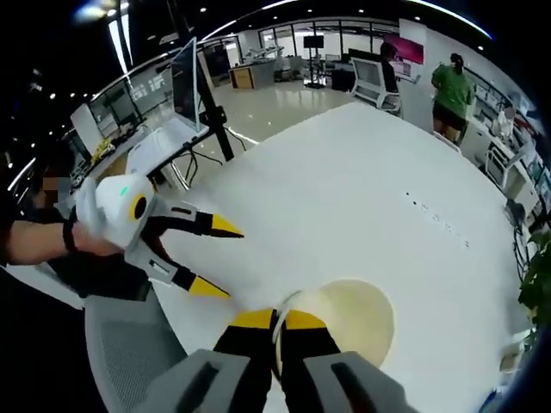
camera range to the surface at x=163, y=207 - 19.1 centimeters
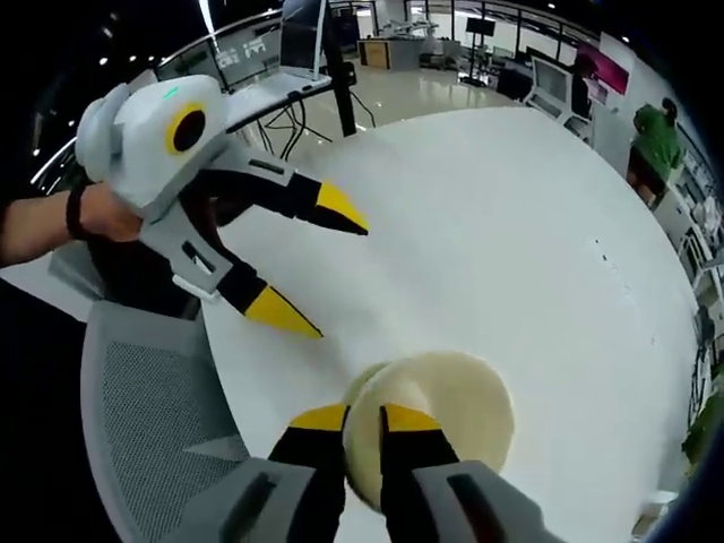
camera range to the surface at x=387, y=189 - 34.4 centimeters
